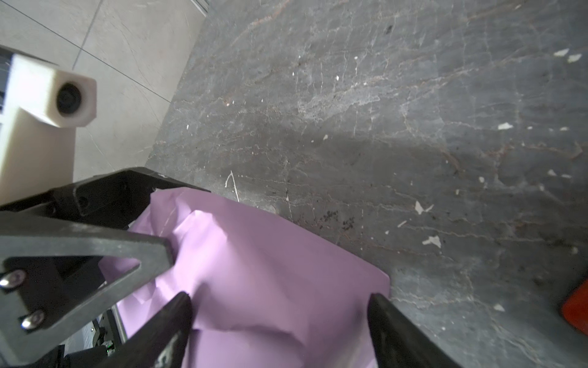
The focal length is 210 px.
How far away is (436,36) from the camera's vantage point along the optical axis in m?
0.186

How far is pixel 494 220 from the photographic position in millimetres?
137

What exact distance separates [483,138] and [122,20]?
2.343 ft

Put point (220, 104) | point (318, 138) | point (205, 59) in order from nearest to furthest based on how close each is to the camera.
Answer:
1. point (318, 138)
2. point (220, 104)
3. point (205, 59)

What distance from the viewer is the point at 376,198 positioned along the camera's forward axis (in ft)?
0.600

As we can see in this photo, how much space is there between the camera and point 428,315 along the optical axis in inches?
5.67

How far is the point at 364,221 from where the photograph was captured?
184 millimetres

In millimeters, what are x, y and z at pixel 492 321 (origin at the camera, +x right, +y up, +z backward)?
(130, -79, -127)

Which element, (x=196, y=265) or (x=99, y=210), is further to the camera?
(x=99, y=210)

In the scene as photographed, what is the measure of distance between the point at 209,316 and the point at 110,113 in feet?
2.085

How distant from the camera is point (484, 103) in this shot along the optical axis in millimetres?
155

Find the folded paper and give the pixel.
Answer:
[270, 264]

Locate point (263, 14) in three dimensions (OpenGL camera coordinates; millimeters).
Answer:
(-33, 285, -370)

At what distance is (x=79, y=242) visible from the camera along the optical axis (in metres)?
0.098

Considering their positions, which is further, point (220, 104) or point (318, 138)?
point (220, 104)

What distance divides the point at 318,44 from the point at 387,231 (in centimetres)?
23.5

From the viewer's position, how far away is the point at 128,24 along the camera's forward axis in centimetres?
50.2

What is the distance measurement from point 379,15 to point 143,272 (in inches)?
12.08
